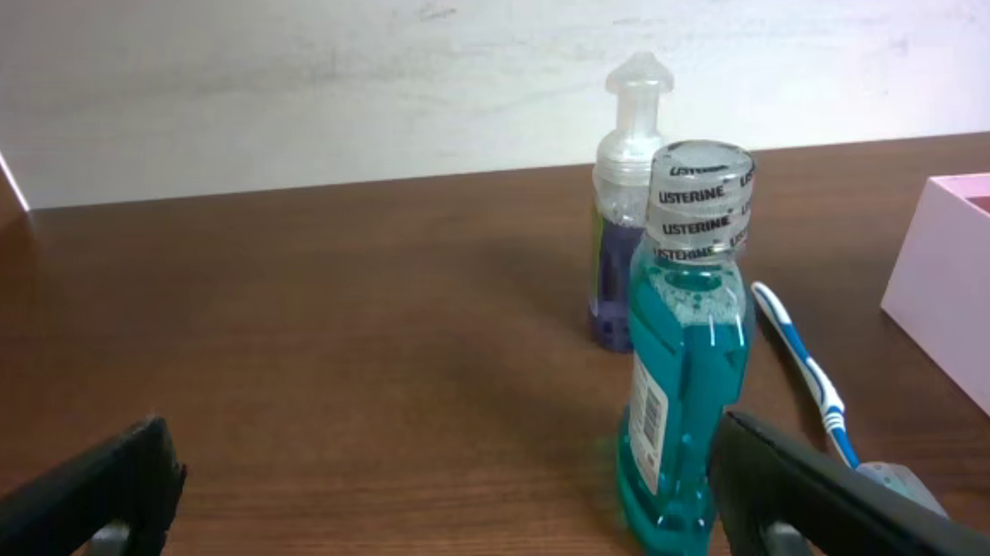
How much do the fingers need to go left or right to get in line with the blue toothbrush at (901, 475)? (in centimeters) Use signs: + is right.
20.4
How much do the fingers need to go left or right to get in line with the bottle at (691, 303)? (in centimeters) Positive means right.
8.1
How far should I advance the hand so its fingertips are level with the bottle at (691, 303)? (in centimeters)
8.7
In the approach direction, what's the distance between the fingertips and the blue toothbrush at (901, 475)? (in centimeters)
10.8
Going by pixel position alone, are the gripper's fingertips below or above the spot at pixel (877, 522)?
above
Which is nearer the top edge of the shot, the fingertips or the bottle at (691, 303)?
the bottle at (691, 303)
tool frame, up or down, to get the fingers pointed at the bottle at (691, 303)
down
